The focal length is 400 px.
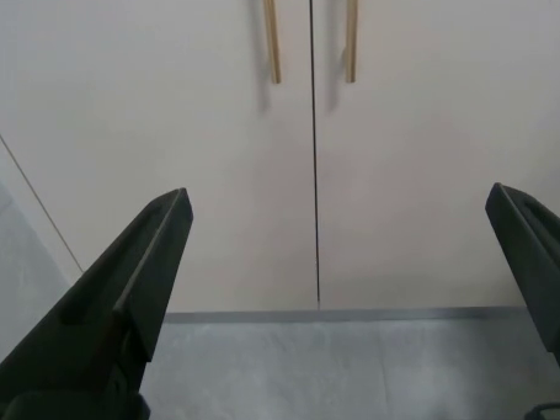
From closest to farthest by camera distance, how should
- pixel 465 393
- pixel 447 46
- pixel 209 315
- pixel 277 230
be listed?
pixel 447 46
pixel 277 230
pixel 465 393
pixel 209 315

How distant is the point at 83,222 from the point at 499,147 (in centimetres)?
55.6

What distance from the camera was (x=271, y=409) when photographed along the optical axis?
0.682m

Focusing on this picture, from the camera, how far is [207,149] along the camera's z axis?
1.575 feet

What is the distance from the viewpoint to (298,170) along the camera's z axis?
1.623 ft

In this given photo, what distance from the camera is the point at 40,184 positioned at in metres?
0.529

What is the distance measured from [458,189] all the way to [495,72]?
15.7cm

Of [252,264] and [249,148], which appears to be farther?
[252,264]

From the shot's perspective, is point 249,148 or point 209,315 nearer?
point 249,148

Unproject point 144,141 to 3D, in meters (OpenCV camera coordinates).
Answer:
(-0.157, -0.080, 0.477)

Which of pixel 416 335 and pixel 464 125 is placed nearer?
pixel 464 125

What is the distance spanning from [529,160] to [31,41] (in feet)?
1.871

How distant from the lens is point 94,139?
47.9cm

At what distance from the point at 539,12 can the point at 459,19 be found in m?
0.078

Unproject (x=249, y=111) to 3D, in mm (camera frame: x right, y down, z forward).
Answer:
(-34, -109, 445)

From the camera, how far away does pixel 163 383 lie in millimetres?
727

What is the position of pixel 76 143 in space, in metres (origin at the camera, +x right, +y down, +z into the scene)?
(-0.238, -0.078, 0.484)

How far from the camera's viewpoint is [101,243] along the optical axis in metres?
0.597

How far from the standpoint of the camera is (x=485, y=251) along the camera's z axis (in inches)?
22.89

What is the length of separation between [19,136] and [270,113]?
296 mm

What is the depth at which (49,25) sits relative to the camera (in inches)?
15.70

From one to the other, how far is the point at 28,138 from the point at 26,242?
18.9 cm

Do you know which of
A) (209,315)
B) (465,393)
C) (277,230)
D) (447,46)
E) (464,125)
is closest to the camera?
(447,46)
